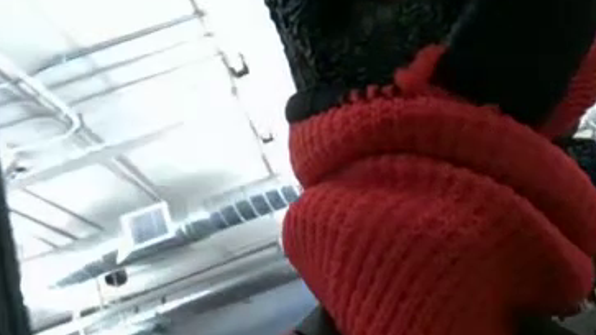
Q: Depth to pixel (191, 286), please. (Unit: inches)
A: Somewhere near 205.3 inches.
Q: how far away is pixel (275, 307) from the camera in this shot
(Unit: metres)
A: Close to 5.262 metres.
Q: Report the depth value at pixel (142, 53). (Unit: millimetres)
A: Its depth is about 3329 millimetres.
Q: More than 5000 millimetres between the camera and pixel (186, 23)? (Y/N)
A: N
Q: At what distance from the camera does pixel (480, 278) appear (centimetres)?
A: I'd say 6.5 centimetres.
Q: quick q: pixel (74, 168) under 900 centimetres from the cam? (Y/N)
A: Y
